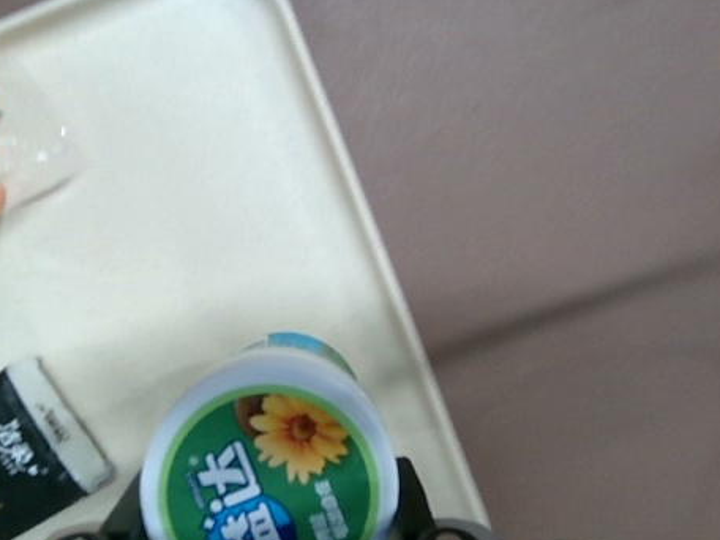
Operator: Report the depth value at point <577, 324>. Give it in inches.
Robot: 9.4 in
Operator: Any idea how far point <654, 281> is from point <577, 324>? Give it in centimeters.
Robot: 3.3 cm
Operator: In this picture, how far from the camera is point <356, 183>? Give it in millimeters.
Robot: 224 mm
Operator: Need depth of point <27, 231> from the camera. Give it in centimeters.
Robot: 22.2 cm
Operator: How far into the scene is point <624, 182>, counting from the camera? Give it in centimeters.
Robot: 23.4 cm
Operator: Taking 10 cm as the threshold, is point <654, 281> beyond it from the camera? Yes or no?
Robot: Yes
